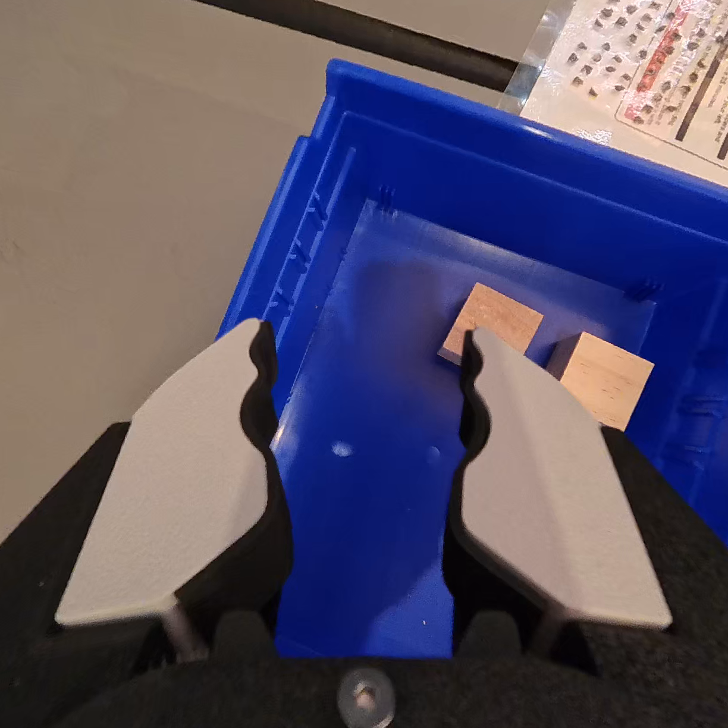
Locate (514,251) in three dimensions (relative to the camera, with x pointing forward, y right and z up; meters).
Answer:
(0.285, 0.090, 0.067)

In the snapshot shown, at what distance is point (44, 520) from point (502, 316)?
8.50 inches

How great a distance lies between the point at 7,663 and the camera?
0.179 ft

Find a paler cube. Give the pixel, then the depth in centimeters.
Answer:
(609, 373), 23.9 centimeters

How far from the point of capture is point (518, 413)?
0.09 metres

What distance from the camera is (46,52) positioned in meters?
0.32

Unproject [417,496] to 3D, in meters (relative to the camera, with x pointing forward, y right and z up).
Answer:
(0.278, 0.032, -0.078)

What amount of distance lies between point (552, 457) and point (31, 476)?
0.32 m

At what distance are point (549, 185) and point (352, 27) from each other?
18.4 cm

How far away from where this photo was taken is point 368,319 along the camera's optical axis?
0.946 ft

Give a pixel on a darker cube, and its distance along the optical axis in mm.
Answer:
[504,312], 245 mm

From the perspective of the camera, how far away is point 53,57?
1.037ft

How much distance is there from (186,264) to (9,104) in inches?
6.31

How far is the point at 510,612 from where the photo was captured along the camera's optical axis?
66mm

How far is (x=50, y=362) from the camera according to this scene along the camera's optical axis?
0.30 meters

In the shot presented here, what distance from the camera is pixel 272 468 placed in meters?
0.08
